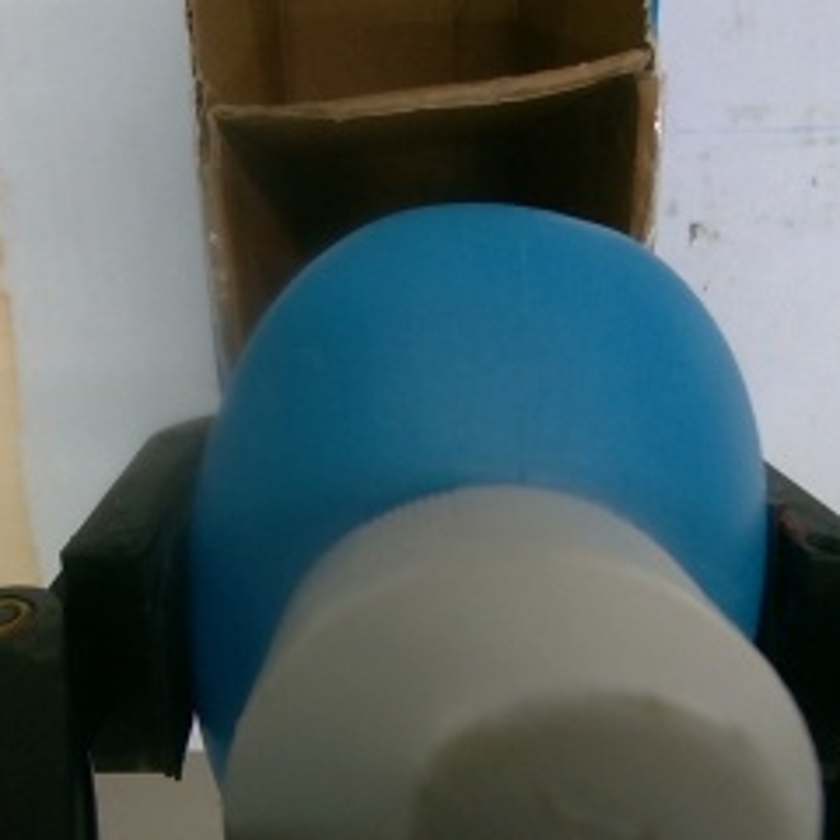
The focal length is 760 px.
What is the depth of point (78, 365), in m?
0.36
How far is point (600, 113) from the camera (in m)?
0.19
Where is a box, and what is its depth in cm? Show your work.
Pixel: (383, 106)
Opposite edges: (205, 182), (651, 149)
Span in pixels = sqrt((651 - 205)^2 + (182 - 149)^2) = 447 px
Physical span: about 9.9 cm
Depth = focal length * physical span / span in pixels = 760 * 9.9 / 447 = 16.8 cm
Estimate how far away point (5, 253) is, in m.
0.35
